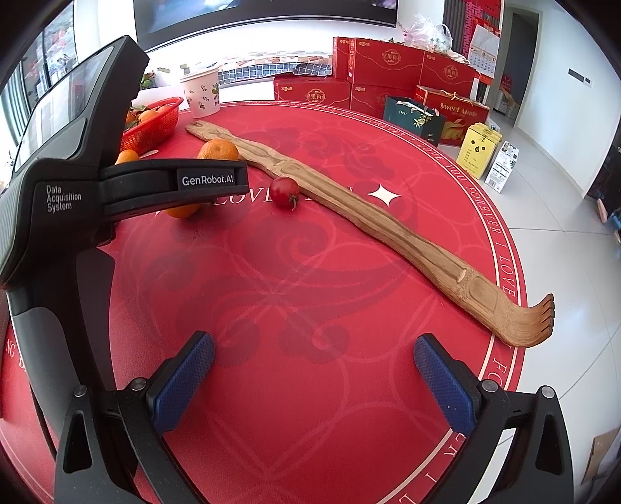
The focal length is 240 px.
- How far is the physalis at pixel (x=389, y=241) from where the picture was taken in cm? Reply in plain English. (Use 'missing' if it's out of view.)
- missing
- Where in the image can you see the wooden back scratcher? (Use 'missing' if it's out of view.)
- (x=388, y=229)
